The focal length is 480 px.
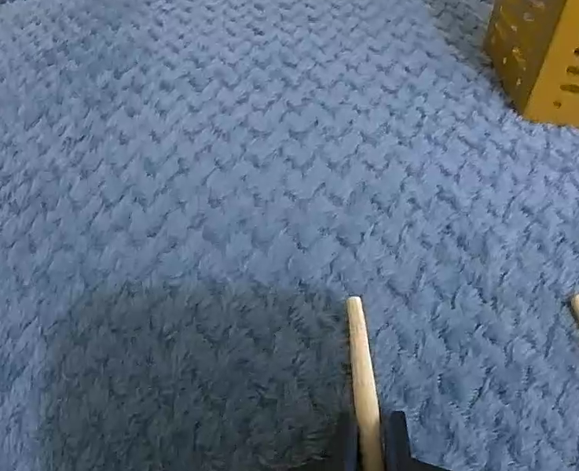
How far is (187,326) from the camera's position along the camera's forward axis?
0.489 feet

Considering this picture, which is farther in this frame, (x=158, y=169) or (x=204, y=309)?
(x=158, y=169)

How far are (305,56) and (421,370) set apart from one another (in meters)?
0.174

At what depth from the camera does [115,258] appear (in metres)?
0.167

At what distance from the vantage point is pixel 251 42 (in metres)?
0.253

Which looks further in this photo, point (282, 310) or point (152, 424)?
point (282, 310)

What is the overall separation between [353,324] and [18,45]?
304 mm

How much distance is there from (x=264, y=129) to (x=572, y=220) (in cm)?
13.3

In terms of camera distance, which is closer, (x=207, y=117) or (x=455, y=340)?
(x=455, y=340)

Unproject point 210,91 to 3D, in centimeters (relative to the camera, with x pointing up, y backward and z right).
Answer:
(6.9, -22.5, -3.9)

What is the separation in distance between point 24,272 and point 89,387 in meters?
0.059

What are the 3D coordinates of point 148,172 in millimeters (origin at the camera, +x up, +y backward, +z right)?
(27, -193, -58)

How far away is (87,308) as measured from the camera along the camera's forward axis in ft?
0.508

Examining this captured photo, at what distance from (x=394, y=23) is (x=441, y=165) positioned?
125 millimetres

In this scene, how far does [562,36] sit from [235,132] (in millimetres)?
146

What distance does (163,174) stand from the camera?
19.1 centimetres

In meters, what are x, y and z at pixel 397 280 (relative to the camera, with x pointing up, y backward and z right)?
(-0.014, -0.156, 0.035)

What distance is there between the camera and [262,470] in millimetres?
120

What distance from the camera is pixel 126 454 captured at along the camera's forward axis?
0.408ft

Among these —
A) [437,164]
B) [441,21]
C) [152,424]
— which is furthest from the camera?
[441,21]

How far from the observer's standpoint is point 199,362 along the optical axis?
14.1 centimetres

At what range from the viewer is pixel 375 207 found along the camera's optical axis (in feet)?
0.578

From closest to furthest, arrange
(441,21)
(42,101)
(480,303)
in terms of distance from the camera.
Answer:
1. (480,303)
2. (42,101)
3. (441,21)
